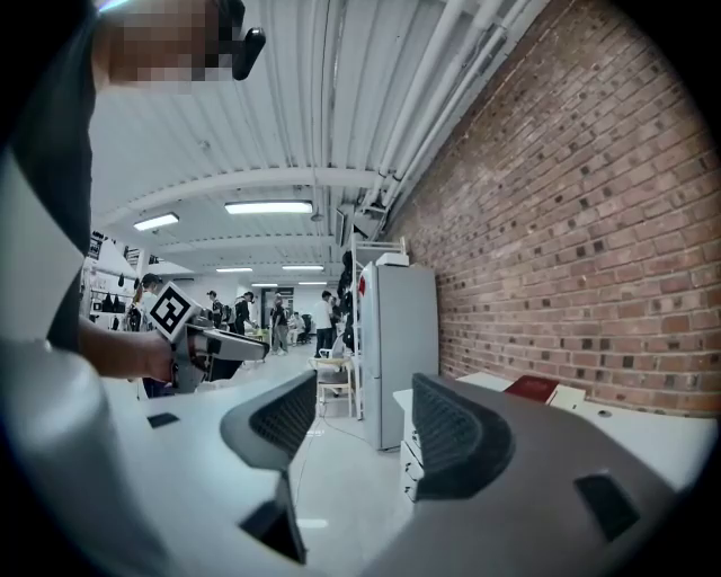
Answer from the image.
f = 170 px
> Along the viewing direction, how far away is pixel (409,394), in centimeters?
74 cm
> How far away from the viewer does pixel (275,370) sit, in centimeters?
301 cm
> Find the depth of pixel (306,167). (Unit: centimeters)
181 cm
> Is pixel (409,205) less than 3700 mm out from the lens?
Yes
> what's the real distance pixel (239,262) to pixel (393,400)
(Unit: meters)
4.85 m
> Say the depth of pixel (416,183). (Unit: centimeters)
172 cm
